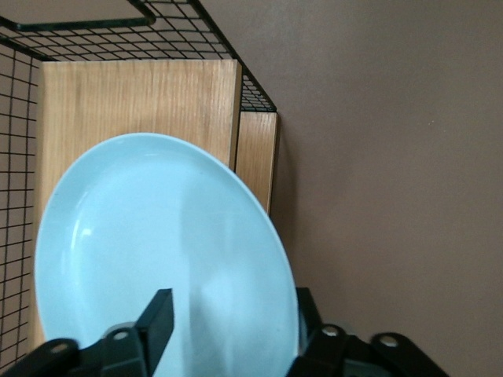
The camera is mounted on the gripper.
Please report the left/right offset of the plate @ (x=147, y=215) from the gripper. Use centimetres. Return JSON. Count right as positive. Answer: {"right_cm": -5.2}
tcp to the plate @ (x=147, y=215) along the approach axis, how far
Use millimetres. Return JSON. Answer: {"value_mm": 22}
